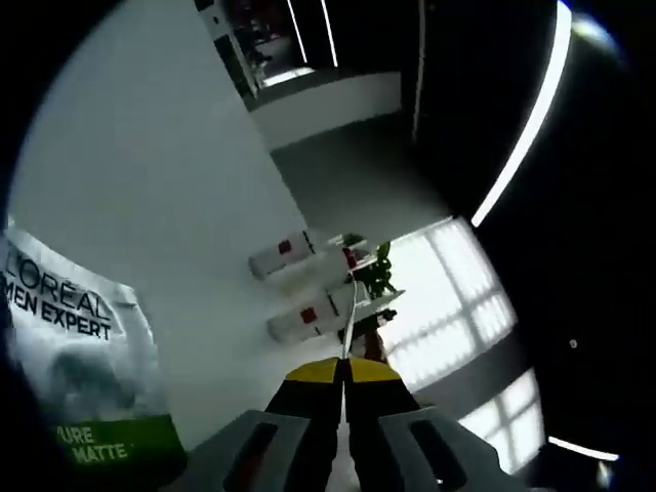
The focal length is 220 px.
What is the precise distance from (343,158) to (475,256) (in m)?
2.344

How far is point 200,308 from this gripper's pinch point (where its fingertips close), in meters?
0.113

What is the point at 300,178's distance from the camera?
3.036m

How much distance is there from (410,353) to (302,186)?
2583 millimetres

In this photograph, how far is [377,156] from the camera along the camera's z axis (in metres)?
3.047

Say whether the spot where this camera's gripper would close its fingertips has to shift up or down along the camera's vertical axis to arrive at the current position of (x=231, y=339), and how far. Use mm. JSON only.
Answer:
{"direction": "down", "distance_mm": 24}

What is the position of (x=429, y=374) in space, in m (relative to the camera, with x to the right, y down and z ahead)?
(1.000, 1.258, 1.965)

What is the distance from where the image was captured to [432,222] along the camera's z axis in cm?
256.2

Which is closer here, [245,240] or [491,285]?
[245,240]

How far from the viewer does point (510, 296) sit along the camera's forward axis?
6.898 feet

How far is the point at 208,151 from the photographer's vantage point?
10.38 inches

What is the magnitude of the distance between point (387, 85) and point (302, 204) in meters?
2.070

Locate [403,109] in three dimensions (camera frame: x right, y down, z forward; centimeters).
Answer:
(95.3, -217.1, 251.3)

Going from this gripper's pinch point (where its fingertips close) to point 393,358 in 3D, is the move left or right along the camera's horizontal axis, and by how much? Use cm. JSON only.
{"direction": "right", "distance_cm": 59.1}

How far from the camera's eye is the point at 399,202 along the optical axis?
2.718m

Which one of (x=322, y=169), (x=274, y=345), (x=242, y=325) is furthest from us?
(x=322, y=169)

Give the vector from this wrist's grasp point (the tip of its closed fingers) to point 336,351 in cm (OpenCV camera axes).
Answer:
(-0.1, 24.5, 52.8)

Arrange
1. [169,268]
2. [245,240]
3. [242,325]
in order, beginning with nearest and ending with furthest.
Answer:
[169,268] → [242,325] → [245,240]

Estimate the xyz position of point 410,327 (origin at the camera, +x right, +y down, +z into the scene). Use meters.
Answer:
(0.788, 0.747, 2.185)

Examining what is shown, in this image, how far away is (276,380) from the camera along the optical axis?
0.214 m

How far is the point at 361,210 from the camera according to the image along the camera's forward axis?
2740 mm

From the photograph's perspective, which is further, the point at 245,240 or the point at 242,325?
the point at 245,240

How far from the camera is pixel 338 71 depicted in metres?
2.077

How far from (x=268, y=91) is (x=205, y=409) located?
307.6 centimetres

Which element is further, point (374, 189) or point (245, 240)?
point (374, 189)

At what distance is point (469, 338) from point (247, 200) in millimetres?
2568

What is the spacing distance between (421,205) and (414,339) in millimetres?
1687
